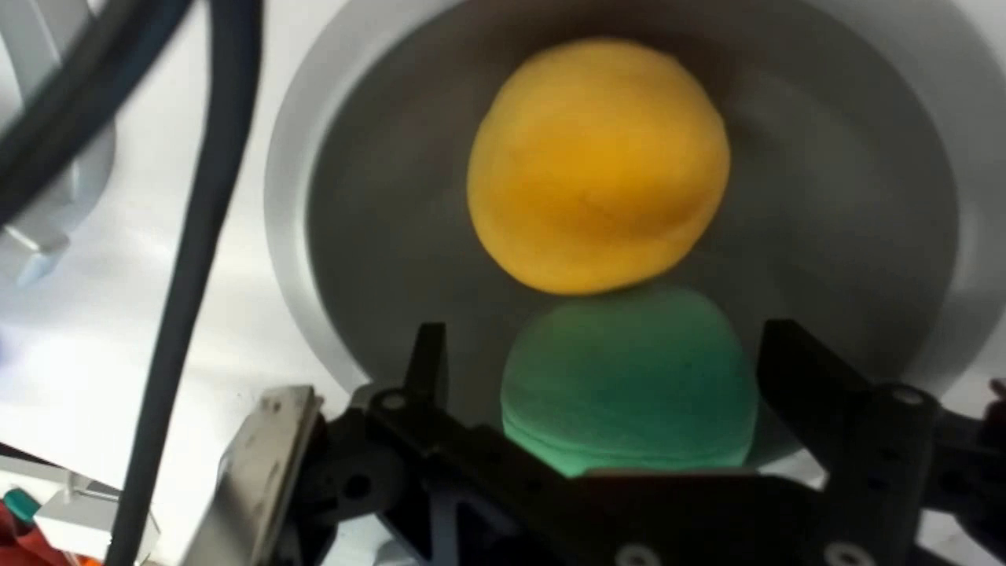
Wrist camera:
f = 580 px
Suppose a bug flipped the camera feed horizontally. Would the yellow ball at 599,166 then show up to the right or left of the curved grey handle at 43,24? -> left
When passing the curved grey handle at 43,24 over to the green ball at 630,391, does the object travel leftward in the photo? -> no
